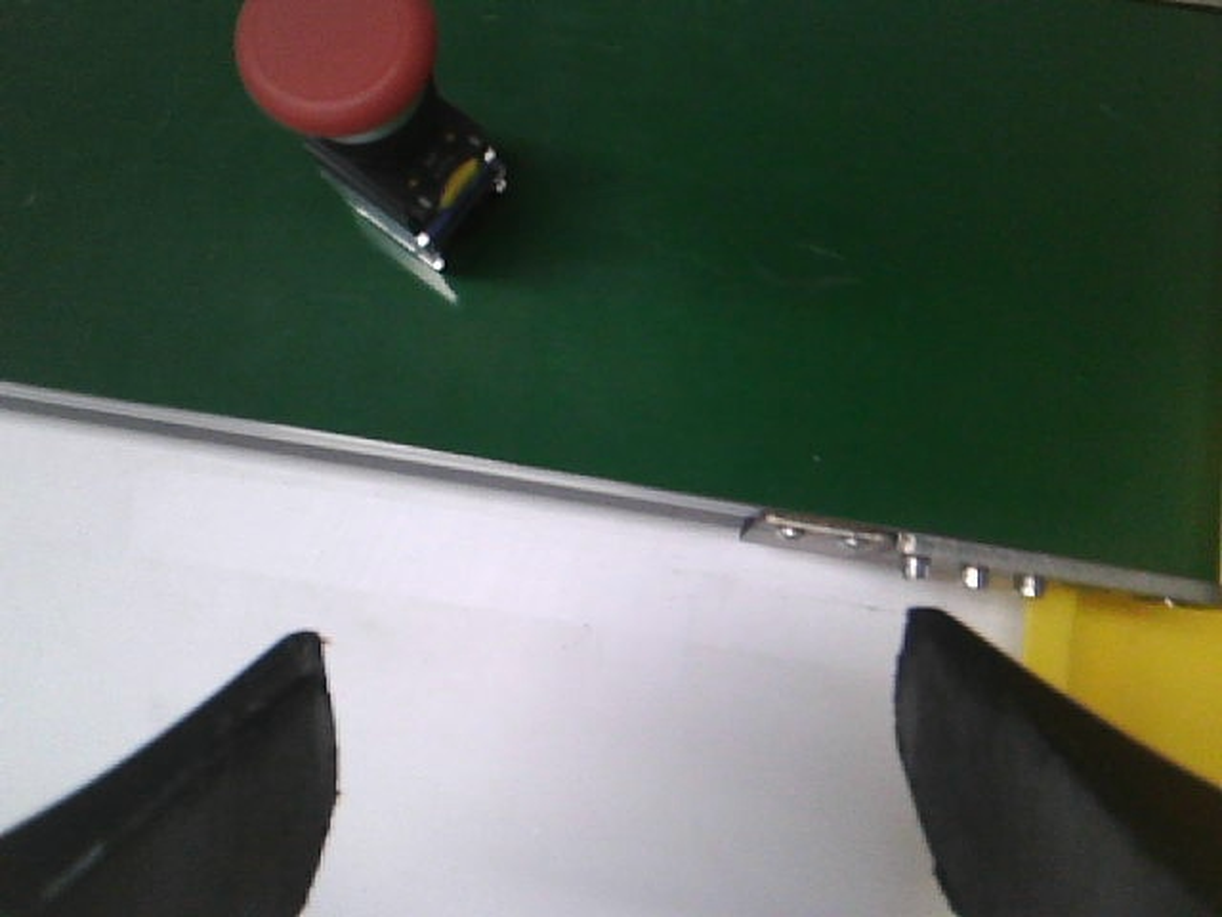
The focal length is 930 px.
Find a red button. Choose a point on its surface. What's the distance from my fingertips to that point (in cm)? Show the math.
Where the fingertips would meet: pixel (623, 692), depth: about 11.7 cm
Red button: pixel (333, 67), depth: about 16.6 cm
Ahead = object depth - fingertip depth = 16.6 - 11.7 = 4.9 cm
Right of the fingertips: about -5.1 cm
Down from the fingertips: about -9.7 cm
Distance = sqrt(ahead^2 + right^2 + down^2) = sqrt(4.9^2 + (-5.1)^2 + (-9.7)^2) = 12.0 cm
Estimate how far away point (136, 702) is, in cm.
30.0
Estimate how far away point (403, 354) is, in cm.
24.2
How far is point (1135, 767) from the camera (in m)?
0.08
